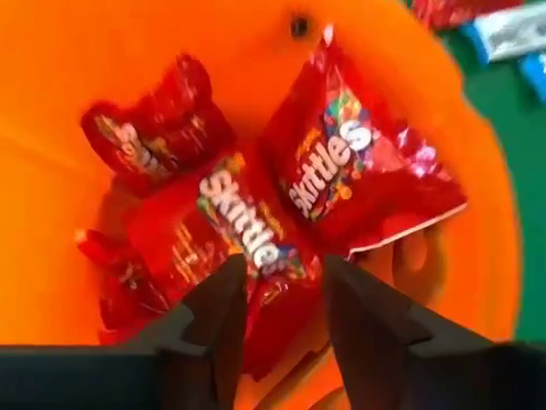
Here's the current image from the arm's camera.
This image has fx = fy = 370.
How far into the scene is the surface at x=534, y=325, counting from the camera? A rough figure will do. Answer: 23 centimetres
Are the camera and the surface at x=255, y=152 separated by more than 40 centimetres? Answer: nope
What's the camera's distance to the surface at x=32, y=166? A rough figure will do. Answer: 15 centimetres
